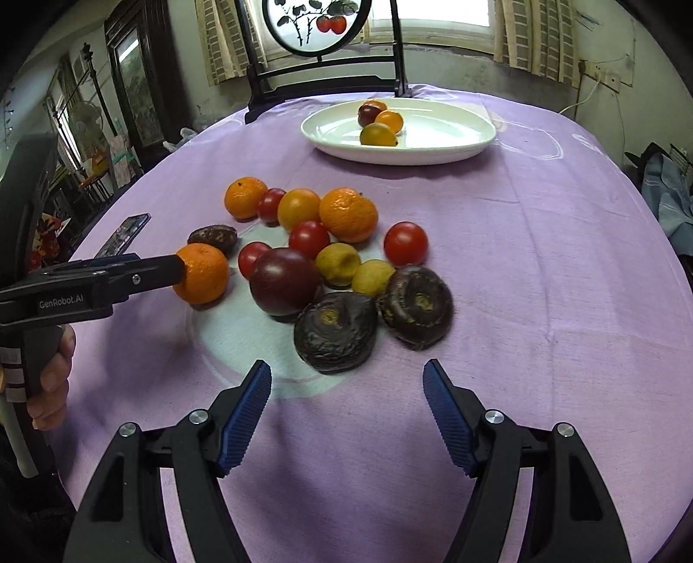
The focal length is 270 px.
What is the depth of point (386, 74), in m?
0.82
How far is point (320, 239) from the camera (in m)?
0.17
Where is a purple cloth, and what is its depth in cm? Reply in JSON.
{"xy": [574, 302], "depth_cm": 13.6}
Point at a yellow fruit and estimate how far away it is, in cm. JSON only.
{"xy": [338, 263], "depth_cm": 15.8}
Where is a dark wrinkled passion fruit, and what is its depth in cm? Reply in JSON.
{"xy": [335, 329], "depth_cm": 13.1}
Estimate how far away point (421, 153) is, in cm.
21.2
